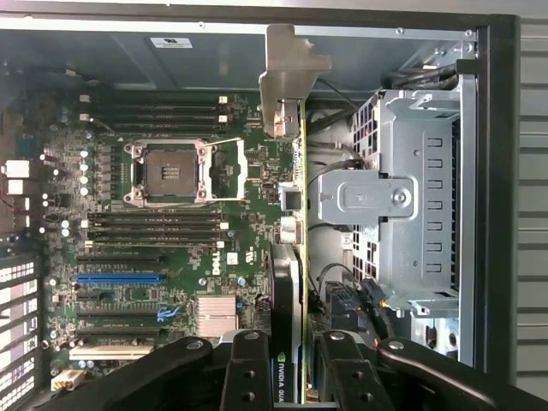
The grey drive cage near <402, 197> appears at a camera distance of 301 millimetres.
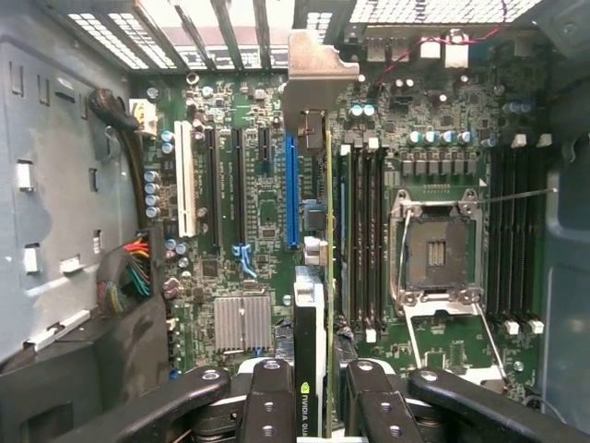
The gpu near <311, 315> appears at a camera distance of 125 millimetres.
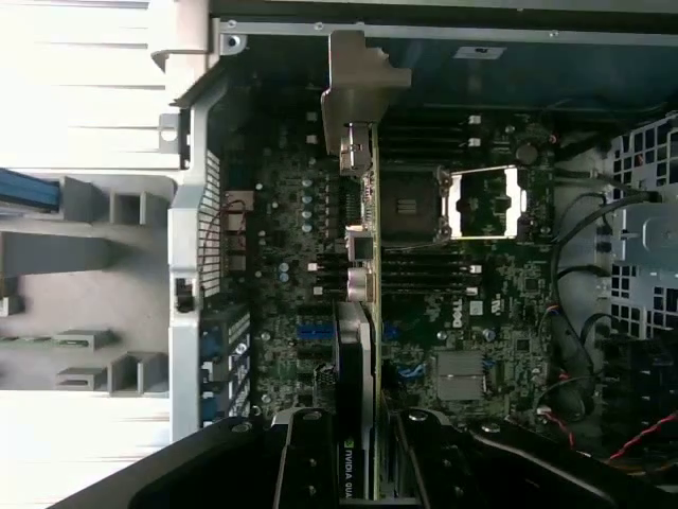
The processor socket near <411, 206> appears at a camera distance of 388 millimetres.
